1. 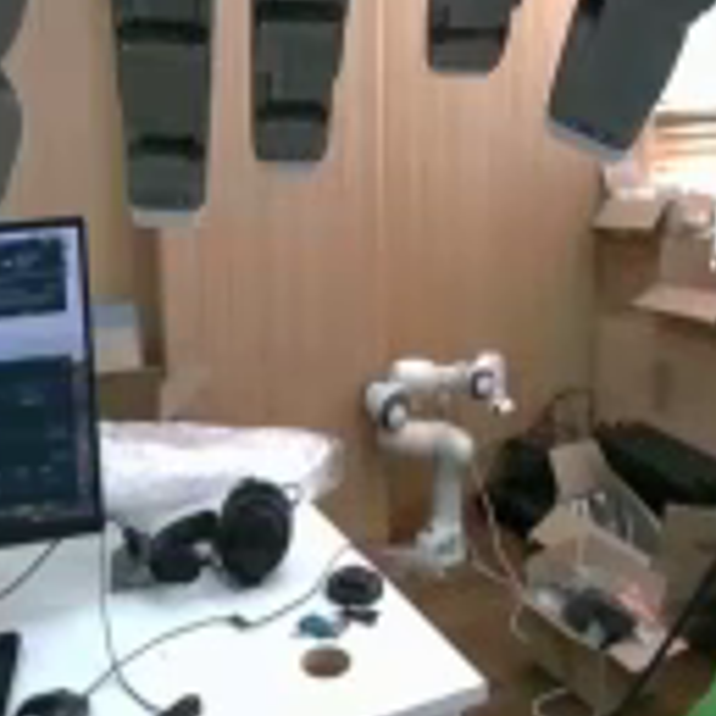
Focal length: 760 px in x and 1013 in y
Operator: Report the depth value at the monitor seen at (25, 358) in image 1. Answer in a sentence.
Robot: I'd say 0.96 m.
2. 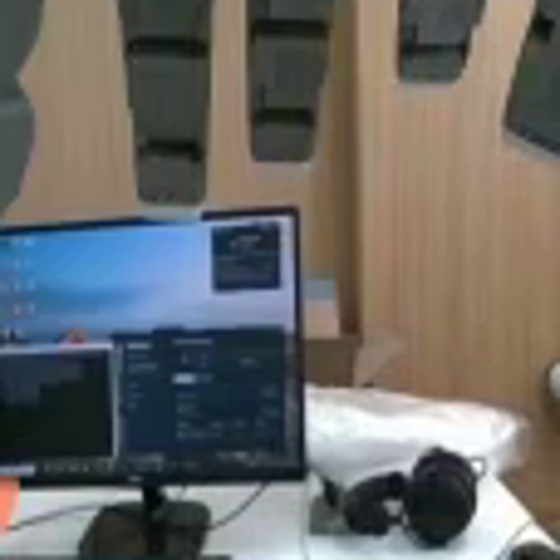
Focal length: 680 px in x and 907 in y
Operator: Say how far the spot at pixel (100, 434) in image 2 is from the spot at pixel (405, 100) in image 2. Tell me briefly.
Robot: Roughly 1.77 m in a straight line.
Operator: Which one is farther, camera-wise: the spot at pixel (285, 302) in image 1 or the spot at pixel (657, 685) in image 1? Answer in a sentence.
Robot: The spot at pixel (285, 302) in image 1 is the farther one.
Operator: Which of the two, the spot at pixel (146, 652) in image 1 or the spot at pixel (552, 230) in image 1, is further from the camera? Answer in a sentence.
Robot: That would be the spot at pixel (552, 230) in image 1.
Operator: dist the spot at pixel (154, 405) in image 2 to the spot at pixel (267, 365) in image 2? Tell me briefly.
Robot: roughly 0.18 m
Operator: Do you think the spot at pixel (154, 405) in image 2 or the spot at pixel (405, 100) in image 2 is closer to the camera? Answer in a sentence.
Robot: The spot at pixel (154, 405) in image 2 is the nearer one.
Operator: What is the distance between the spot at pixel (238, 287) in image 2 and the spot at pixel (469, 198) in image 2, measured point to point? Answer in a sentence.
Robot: I'd say 1.72 m.
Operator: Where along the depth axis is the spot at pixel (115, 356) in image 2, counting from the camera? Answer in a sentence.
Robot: I'd say 1.05 m.
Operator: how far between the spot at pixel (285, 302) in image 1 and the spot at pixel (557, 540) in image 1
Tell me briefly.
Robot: Around 1.07 m.
